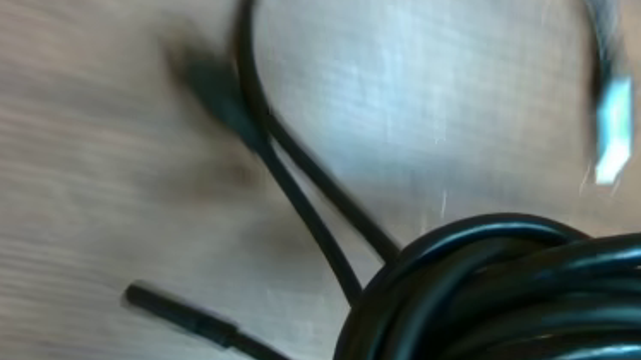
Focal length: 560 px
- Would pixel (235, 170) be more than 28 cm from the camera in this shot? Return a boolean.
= False
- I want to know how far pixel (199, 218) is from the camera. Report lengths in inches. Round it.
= 7
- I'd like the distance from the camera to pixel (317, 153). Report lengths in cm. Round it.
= 18
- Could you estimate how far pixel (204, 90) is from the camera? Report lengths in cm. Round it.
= 18
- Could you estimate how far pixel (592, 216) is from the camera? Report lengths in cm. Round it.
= 20
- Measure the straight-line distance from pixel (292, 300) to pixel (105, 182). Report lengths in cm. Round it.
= 7
